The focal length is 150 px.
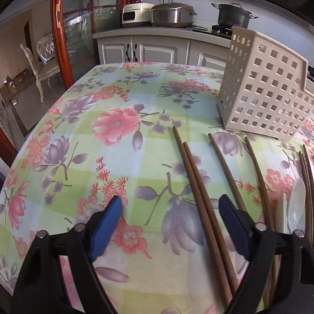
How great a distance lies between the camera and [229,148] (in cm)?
18.3

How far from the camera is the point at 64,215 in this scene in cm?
13.1

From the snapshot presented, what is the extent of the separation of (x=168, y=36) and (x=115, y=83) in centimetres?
57.7

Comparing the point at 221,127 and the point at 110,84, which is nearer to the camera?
the point at 221,127

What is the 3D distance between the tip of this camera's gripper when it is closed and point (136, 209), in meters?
0.036

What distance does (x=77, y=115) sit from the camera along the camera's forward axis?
0.233 meters

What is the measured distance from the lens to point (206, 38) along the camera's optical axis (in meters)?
0.500

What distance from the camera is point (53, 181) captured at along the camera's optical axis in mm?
155

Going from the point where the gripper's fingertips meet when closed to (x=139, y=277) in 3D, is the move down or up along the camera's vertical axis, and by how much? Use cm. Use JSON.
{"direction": "down", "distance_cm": 6.8}

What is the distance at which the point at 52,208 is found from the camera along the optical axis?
135mm

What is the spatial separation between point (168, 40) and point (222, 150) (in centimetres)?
75.8

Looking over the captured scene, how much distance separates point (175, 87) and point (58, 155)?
248mm

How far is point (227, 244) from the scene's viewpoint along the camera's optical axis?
113 millimetres

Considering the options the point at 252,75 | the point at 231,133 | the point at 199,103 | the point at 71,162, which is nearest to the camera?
the point at 252,75

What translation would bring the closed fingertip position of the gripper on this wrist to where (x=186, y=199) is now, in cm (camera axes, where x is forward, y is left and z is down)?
(1.4, -1.8, 0.6)

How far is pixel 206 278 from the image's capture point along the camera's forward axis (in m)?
0.095

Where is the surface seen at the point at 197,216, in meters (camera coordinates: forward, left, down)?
(0.132, -0.038, 0.058)

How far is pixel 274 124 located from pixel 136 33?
89.7 centimetres

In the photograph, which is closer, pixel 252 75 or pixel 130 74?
pixel 252 75

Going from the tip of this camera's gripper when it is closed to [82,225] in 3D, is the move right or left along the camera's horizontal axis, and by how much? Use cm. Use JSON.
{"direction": "left", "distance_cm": 5.7}

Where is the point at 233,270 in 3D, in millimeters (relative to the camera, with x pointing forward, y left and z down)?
(93, -67, 105)

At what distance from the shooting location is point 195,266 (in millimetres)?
103

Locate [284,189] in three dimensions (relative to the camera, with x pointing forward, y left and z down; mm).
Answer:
(142, -168, 44)

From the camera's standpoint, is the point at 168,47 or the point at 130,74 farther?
the point at 168,47

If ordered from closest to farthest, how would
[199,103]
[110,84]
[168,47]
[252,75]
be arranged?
1. [252,75]
2. [199,103]
3. [110,84]
4. [168,47]

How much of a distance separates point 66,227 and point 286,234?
188 millimetres

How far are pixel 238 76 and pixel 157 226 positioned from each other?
0.194 meters
